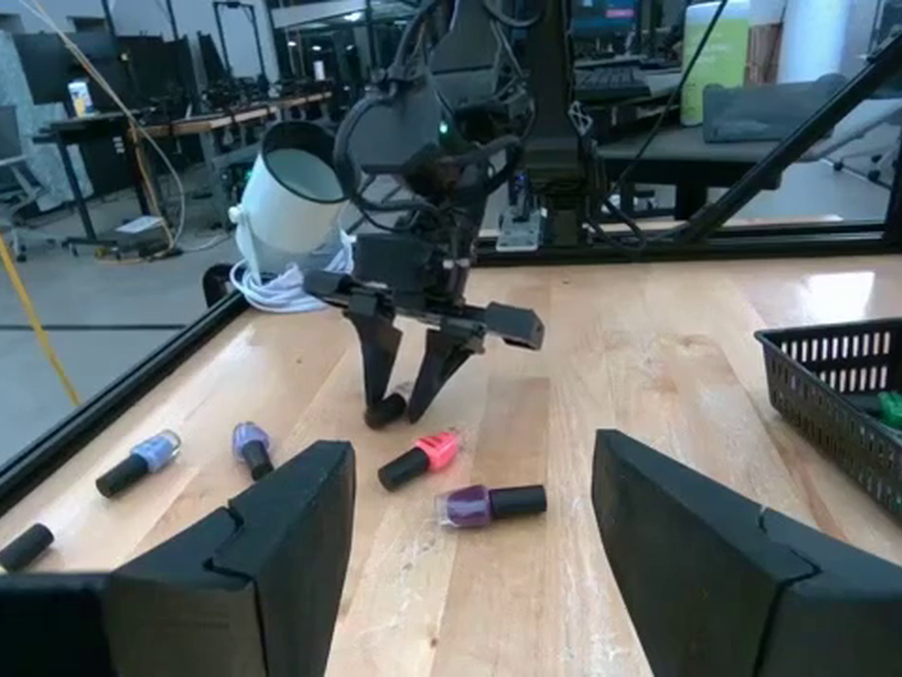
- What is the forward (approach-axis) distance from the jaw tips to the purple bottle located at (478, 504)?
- 7.7 in
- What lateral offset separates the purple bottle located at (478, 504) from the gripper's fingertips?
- right 1.0 in
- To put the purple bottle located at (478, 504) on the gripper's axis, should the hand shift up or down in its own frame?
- down
